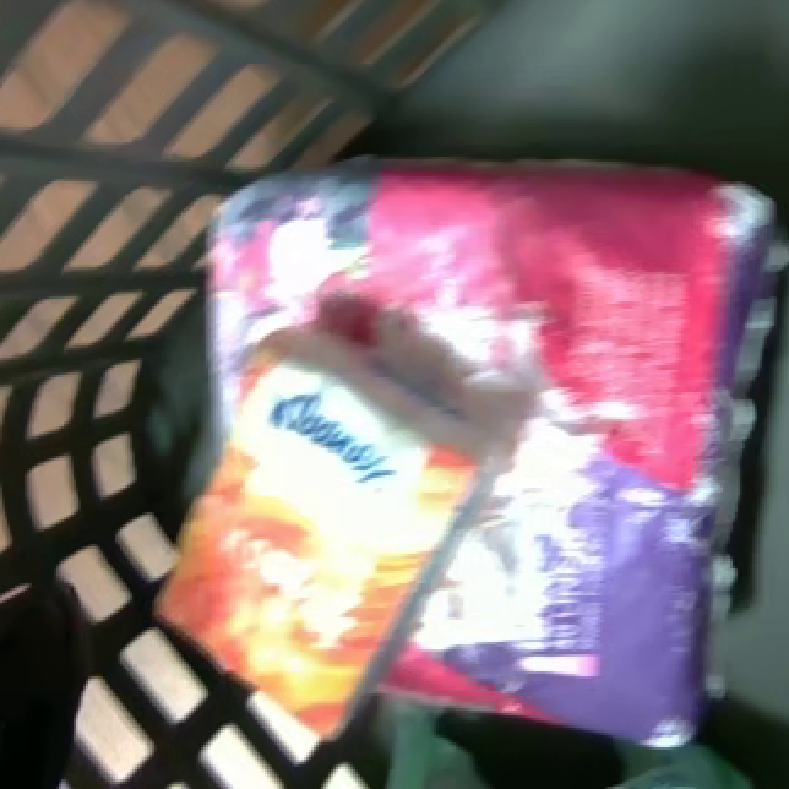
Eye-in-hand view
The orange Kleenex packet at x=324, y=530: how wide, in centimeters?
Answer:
approximately 5 cm
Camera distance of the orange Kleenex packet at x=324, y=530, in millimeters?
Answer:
approximately 163 mm
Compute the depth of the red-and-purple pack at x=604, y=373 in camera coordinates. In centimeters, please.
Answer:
approximately 17 cm
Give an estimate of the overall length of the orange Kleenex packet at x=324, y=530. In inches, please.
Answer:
approximately 3 in
